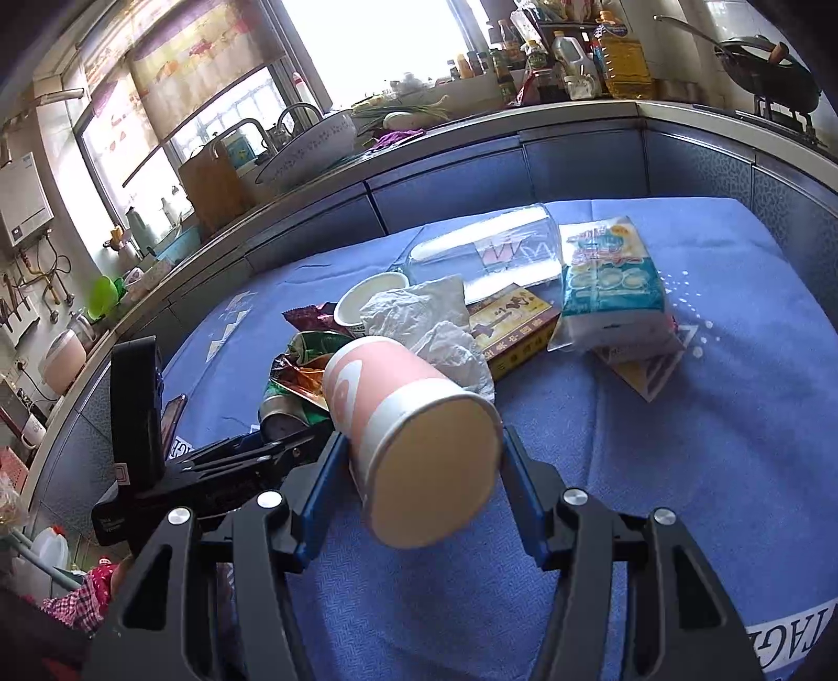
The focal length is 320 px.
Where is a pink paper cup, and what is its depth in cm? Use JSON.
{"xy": [414, 440], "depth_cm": 9.4}
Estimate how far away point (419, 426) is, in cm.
9.3
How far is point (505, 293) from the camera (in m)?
0.252
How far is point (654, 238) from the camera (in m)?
0.253
